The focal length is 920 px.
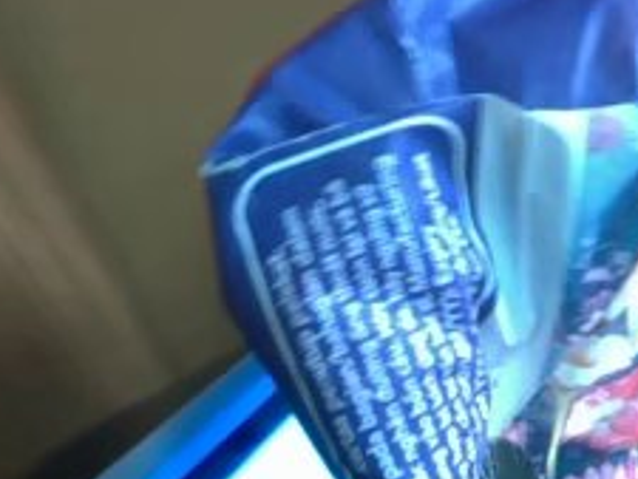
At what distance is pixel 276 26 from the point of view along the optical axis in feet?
0.876

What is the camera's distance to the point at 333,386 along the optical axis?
76 millimetres

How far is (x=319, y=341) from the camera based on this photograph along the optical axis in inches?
2.97

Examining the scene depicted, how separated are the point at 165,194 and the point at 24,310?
0.179 ft

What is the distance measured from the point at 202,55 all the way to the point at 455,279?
215mm

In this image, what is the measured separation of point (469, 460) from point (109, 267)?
0.226m

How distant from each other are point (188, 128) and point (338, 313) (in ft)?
0.704

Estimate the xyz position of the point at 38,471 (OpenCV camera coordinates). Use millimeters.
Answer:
(-66, 55, 236)

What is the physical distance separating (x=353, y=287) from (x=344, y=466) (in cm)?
1.5

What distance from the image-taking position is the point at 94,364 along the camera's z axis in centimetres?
26.8

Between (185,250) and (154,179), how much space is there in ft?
0.078

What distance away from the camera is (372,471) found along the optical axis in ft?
0.250

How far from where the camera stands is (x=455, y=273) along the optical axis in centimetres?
7.7

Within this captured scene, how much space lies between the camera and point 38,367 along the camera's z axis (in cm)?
25.2

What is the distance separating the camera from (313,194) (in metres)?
0.075

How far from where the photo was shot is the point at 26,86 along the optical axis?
30.3cm

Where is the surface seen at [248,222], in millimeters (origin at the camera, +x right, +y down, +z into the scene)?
(-5, -1, 75)

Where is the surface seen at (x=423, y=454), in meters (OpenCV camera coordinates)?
(0.009, 0.017, 0.076)
